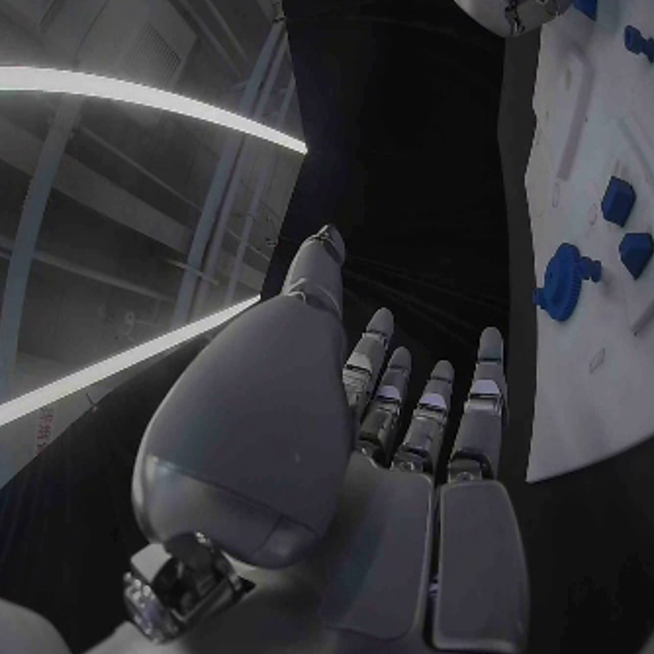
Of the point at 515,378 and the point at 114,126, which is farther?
the point at 114,126

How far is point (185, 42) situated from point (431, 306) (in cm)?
308.6

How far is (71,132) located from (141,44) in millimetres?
1034

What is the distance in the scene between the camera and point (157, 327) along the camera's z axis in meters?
2.418

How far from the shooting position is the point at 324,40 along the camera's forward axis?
1.088 meters

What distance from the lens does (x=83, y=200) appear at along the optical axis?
138.7cm

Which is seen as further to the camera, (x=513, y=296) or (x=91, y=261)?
(x=91, y=261)

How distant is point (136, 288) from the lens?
2047mm

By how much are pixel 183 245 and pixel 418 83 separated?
2334 mm

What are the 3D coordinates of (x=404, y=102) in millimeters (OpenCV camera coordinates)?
(407, -865, 1095)

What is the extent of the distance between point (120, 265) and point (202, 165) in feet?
3.944

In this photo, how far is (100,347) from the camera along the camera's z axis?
6.474 ft

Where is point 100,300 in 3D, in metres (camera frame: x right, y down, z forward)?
(-2.063, -0.142, 1.873)

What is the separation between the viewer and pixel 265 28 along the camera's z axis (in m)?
2.507

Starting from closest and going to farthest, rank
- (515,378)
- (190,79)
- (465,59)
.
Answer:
1. (515,378)
2. (465,59)
3. (190,79)

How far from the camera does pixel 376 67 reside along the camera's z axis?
41.26 inches

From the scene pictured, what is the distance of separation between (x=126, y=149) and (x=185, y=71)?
1042 mm

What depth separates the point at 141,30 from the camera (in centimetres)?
142.7

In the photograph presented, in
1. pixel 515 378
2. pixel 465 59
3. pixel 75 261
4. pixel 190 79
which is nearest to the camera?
pixel 515 378

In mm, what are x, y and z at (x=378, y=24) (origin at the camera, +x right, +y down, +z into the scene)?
(273, -1068, 871)

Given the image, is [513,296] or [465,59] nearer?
[513,296]

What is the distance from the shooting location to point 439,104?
3.242ft

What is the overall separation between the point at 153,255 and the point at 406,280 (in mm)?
2276
